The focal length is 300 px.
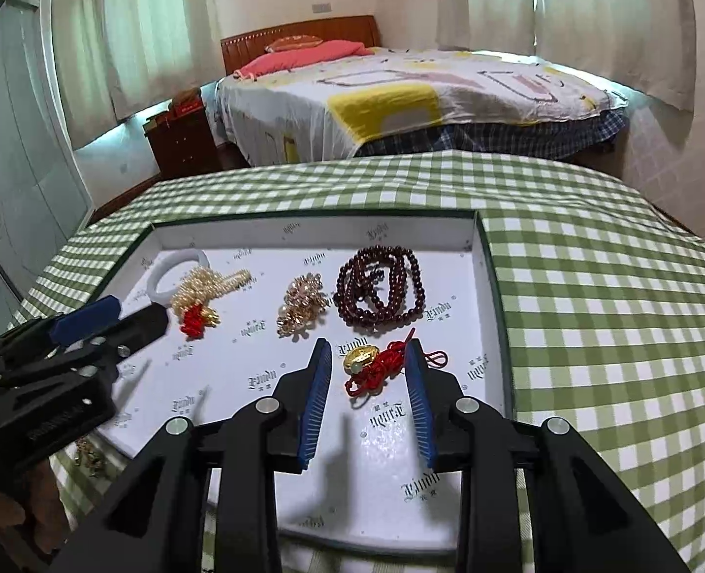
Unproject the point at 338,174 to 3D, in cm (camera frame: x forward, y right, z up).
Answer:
(38.6, -1.9, 14.9)

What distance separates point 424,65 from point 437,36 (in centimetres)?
126.8

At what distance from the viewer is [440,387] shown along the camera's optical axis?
0.088m

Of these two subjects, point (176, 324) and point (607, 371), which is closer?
point (607, 371)

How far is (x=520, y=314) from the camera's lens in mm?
181

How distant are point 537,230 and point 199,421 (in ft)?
0.977

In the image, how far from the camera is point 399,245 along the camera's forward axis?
238 millimetres

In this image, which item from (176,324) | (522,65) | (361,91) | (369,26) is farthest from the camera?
(369,26)

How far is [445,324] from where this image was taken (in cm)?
18.3

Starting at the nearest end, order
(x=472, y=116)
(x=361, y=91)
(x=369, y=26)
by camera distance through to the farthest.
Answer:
(x=361, y=91), (x=472, y=116), (x=369, y=26)

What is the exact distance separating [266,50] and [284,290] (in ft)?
7.923

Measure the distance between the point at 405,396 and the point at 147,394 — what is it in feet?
0.581

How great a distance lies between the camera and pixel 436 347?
0.173 metres

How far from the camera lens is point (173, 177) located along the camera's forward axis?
1.791m

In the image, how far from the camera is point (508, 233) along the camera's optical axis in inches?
9.19

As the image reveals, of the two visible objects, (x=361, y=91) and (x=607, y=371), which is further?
(x=361, y=91)

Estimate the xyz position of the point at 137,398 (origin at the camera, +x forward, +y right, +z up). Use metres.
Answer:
(0.170, -0.158, -0.083)

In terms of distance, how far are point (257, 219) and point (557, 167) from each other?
0.404 meters

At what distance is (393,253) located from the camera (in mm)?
219

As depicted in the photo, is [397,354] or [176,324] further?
[176,324]

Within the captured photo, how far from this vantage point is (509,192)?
32.3 centimetres

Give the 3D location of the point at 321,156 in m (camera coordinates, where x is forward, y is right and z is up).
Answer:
(0.489, -0.056, 0.223)

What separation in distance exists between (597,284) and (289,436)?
242 mm
